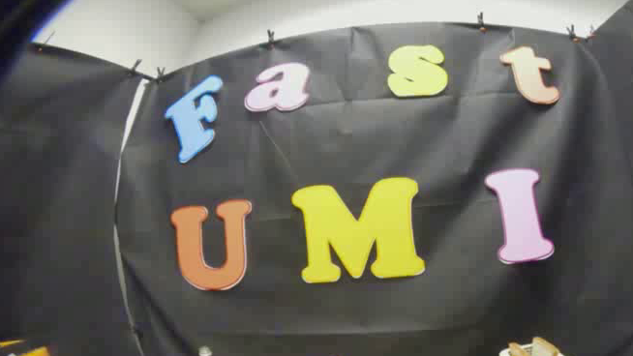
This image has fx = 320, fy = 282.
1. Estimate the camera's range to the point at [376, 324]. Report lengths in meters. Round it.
Approximately 0.75 m.
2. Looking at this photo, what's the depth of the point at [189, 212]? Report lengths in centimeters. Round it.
99 cm or so.
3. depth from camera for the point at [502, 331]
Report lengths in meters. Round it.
Estimated at 0.64 m.
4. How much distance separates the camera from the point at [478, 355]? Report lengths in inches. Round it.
It's roughly 25 in from the lens.
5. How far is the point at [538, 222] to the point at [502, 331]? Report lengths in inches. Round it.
I'd say 14 in.
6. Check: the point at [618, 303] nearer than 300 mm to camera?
No.
